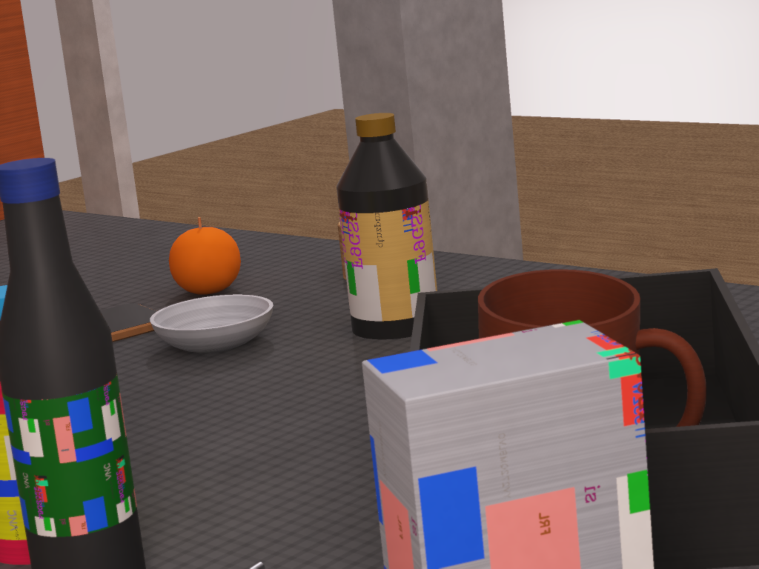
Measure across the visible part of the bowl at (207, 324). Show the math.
True size ≈ 8.9 cm
Opposite edges: (155, 331), (269, 317)
Size in the image = sqrt((269 - 155)^2 + (331 - 317)^2) = 115 px
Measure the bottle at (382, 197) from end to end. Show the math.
True size ≈ 17.3 cm
Opposite edges: (374, 113), (397, 338)
Size in the image = sqrt((397 - 374)^2 + (338 - 113)^2) = 226 px
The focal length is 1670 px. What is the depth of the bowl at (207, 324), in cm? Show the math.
Depth = focal length * true size / size in the image = 1670 * 8.9 / 115 = 129.2 cm
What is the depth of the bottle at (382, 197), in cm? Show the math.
Depth = focal length * true size / size in the image = 1670 * 17.3 / 226 = 127.8 cm
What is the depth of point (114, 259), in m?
1.649
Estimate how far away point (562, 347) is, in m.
0.704
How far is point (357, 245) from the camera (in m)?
1.278
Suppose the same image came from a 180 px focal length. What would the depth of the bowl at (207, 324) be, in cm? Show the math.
Depth = focal length * true size / size in the image = 180 * 8.9 / 115 = 13.9 cm
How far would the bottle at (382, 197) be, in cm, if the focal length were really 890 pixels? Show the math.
Depth = focal length * true size / size in the image = 890 * 17.3 / 226 = 68.1 cm
